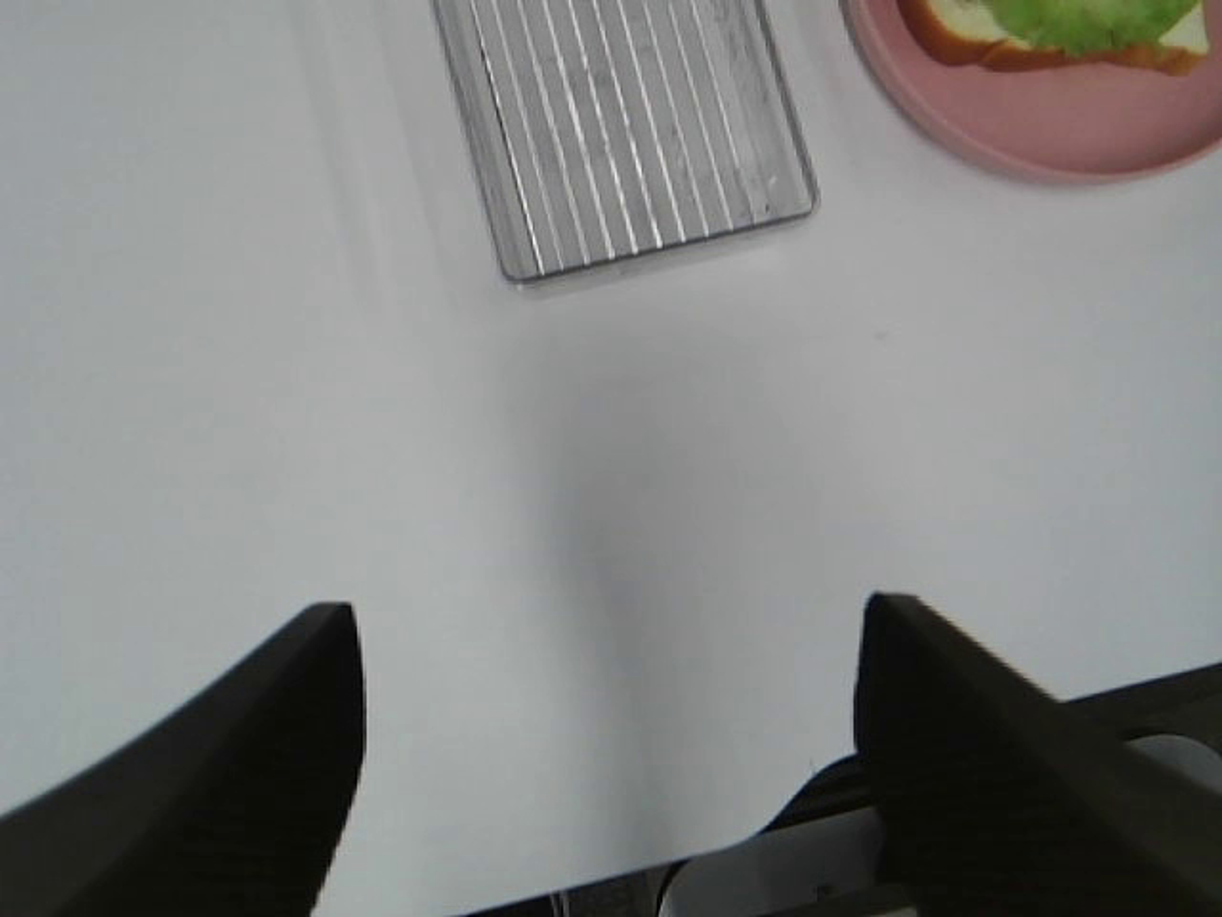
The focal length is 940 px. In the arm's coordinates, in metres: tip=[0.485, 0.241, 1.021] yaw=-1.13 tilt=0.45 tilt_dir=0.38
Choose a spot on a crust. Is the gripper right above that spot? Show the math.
Crust: pixel (951, 48)
Where the gripper would land: (571, 544)
Gap right in the picture ≈ 0.164 m
Gap up in the picture ≈ 0.221 m
Picture right, in the arm's axes = (cos(yaw), sin(yaw)) = (cos(-1.13), sin(-1.13)) = (0.427, -0.904)
Picture up, in the arm's axes = (-sin(yaw), cos(yaw)) = (0.904, 0.427)
Move = gap right × picture right + gap up × picture up = 0.164 × (0.427, -0.904) + 0.221 × (0.904, 0.427) = (0.270, -0.054) m
Goal = tip + move = (0.485, 0.241) + (0.270, -0.054) = (0.755, 0.187) m
Distance to move = √(0.270² + (-0.054)²) = 0.275 m
Lined up (within 0.02 m)? 0.275 ≥ 0.02, so no
